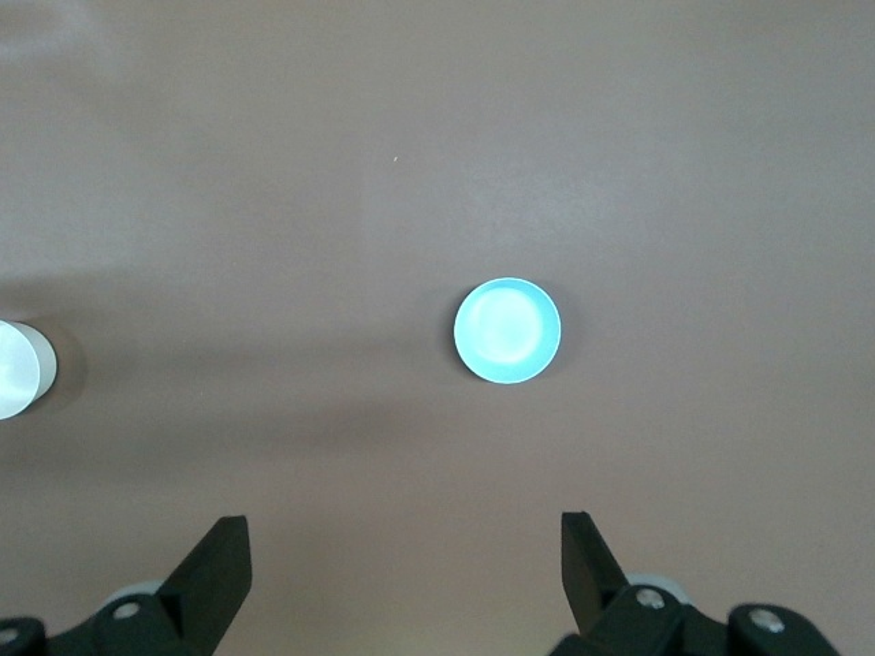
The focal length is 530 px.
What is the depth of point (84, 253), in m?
0.640
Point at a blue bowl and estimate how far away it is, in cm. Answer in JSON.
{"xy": [509, 327], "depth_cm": 63.7}
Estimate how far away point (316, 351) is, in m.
0.649
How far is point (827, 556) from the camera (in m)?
0.670
